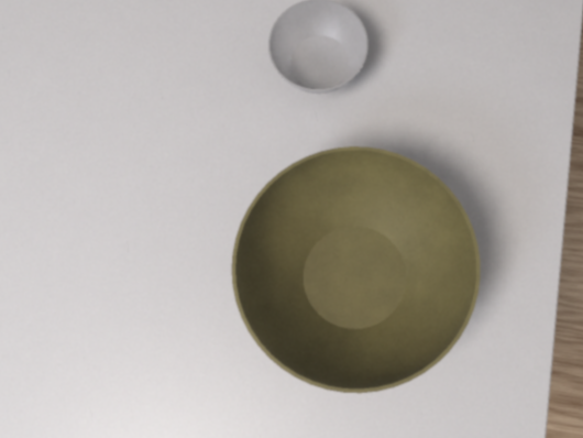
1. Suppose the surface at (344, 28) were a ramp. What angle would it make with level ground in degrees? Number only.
61
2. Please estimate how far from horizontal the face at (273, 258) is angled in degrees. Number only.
48
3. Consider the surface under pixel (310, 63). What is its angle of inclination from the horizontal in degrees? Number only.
0
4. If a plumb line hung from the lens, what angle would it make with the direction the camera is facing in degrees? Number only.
14
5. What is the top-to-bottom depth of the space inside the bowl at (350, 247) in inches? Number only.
3.2
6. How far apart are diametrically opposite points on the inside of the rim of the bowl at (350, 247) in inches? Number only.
8.2
